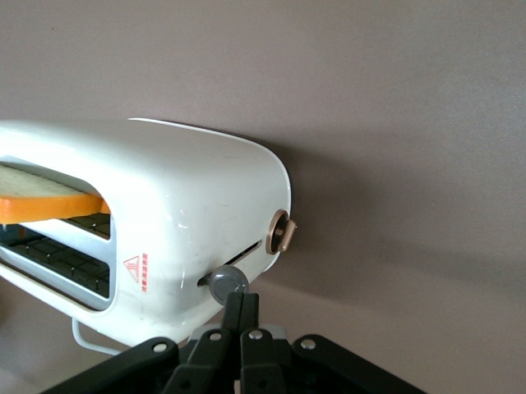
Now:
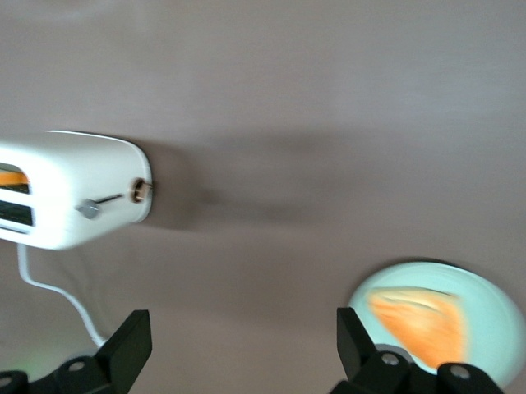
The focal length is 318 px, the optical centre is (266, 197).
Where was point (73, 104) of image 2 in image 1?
[172, 80]
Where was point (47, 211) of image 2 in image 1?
[141, 280]
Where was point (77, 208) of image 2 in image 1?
[201, 279]
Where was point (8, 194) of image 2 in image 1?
[71, 231]
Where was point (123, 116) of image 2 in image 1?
[254, 102]
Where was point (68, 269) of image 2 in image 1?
hidden
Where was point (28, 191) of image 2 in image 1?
[108, 233]
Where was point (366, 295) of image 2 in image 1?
out of view
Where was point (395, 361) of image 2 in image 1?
on the gripper
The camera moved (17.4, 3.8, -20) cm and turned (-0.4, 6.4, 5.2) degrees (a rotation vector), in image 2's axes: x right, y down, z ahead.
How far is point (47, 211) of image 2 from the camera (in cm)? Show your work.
In image 1: (141, 280)
Lens distortion: small
With the camera's turn undone = (141, 280) rotated by (0.4, -6.4, -5.2) degrees = (107, 295)
Disparity in y = 295 − 211 = 84 px
Pixels from centre = 295 − 197 = 98 px
Depth = (focal length × move down − pixels from centre × move ahead) / disparity = (318 × 3.8 − 98 × (-20)) / 84 = (1208.4 − (-1960)) / 84 = 3168.4 / 84 = 37.7 cm
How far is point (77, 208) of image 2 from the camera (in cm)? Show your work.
In image 1: (201, 279)
Lens distortion: small
With the camera's turn undone = (201, 279) rotated by (0.4, -6.4, -5.2) degrees = (171, 286)
Disparity in x = 171 − 77 = 94 px
Pixels from centre = 171 − 266 = -95 px
Depth = (focal length × move right − pixels from centre × move ahead) / disparity = (318 × 17.4 − (-95) × (-20)) / 94 = (5533.2 − 1900) / 94 = 3633.2 / 94 = 38.7 cm
